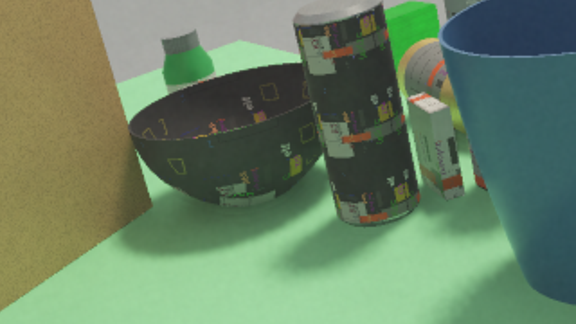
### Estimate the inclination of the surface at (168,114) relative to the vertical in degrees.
8

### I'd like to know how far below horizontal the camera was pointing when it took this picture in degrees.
19

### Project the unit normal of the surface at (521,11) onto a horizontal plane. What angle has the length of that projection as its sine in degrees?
86

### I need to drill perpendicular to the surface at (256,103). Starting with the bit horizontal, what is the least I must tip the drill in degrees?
22

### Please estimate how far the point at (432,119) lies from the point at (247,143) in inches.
4.6

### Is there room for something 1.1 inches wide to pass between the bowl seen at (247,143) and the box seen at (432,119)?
yes

